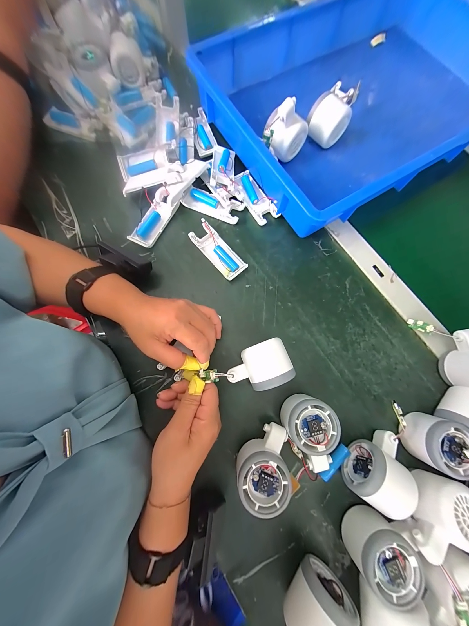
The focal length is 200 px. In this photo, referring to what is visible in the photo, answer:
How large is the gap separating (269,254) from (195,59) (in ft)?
1.083

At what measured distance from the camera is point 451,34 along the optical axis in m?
0.422

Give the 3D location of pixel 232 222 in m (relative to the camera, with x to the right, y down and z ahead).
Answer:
(-0.003, -0.155, 0.338)

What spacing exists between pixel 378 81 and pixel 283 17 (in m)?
0.228

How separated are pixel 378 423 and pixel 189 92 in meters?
0.675

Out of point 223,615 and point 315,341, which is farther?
point 223,615

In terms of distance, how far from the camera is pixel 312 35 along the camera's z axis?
0.380 meters

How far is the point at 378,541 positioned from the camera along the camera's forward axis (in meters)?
0.210

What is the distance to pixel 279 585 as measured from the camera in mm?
235

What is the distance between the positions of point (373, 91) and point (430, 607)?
787mm

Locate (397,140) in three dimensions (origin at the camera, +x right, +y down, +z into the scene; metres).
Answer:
(0.316, -0.334, 0.382)

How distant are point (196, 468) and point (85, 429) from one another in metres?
0.120

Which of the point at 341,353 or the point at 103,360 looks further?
the point at 341,353

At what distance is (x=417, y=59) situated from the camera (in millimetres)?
427

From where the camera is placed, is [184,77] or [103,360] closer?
[103,360]

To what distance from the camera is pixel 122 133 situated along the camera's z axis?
0.356 metres

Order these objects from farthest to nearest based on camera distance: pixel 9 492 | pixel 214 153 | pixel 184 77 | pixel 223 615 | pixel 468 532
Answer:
pixel 223 615
pixel 184 77
pixel 214 153
pixel 468 532
pixel 9 492

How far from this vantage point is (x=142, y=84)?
1.246ft

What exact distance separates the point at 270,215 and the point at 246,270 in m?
0.113

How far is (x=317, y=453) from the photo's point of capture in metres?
0.224

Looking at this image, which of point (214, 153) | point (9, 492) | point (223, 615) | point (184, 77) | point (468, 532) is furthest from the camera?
point (223, 615)

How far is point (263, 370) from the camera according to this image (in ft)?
0.817

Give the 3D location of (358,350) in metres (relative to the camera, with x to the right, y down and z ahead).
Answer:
(0.189, 0.057, 0.301)
